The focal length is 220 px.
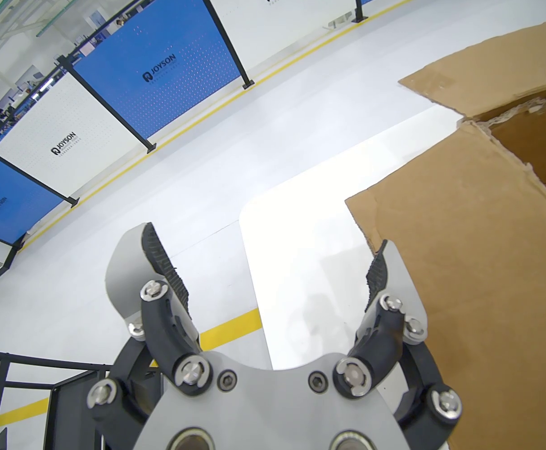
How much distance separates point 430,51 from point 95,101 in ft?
10.25

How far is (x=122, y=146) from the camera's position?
254.6cm

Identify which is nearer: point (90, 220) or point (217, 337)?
point (217, 337)

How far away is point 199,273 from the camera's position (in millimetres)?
1259

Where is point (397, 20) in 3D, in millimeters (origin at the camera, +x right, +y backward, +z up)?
(1235, -2036, 2033)

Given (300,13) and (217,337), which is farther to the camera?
(300,13)

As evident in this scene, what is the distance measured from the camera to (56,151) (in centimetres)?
235.1

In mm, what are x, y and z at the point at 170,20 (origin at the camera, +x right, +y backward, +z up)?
(-940, -1888, 1892)

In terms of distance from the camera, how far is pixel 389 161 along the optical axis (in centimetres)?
38.5

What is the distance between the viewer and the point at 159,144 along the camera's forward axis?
2573mm

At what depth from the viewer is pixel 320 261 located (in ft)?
1.15

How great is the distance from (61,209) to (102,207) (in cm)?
113.3

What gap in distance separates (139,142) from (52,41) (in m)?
2.01

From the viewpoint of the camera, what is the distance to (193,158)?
2042 millimetres

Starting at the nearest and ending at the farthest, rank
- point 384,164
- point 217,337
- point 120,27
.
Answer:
point 384,164 → point 217,337 → point 120,27

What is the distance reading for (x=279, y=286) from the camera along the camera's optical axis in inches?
13.83

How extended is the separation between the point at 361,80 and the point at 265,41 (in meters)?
1.24

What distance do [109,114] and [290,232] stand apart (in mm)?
2894

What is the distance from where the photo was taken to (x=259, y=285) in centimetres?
36.5

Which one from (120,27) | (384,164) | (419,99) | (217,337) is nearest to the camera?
(384,164)

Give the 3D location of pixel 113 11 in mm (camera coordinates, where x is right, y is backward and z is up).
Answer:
(-1965, -2413, 2638)

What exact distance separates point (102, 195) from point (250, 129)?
76.38 inches

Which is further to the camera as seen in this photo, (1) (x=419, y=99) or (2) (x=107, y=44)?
(2) (x=107, y=44)
